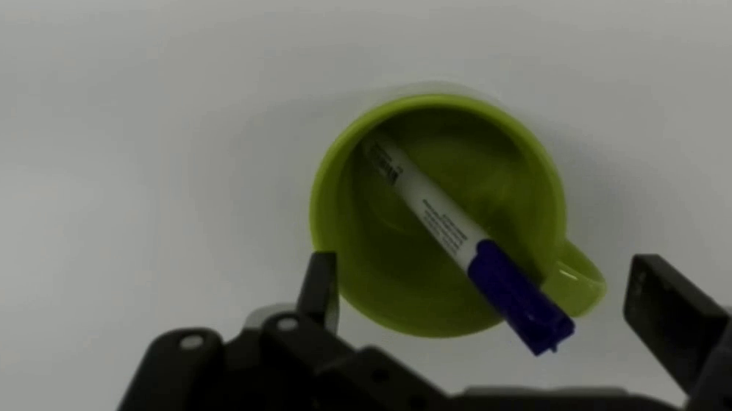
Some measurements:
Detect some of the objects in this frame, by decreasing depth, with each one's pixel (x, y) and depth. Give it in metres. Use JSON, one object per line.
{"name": "green mug", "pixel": [393, 272], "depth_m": 0.234}
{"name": "blue marker", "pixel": [536, 320], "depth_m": 0.170}

